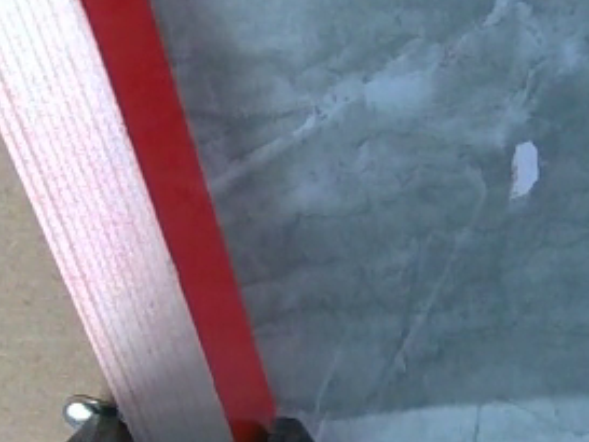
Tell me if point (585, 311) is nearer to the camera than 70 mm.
Nope
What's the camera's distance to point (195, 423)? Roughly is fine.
144 mm
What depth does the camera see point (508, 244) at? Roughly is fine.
133 mm
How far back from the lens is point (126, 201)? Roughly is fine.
126 mm
